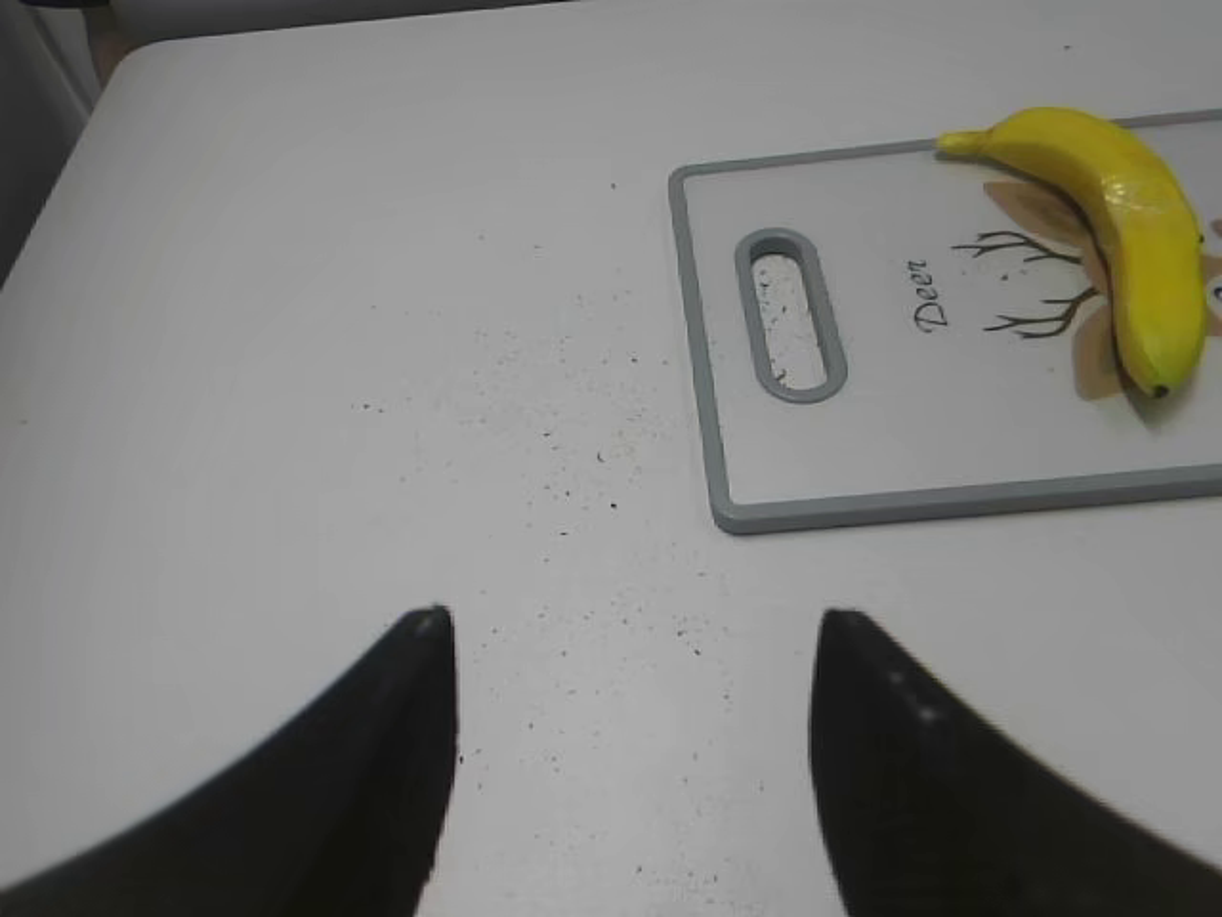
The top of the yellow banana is 40 mm above the table.
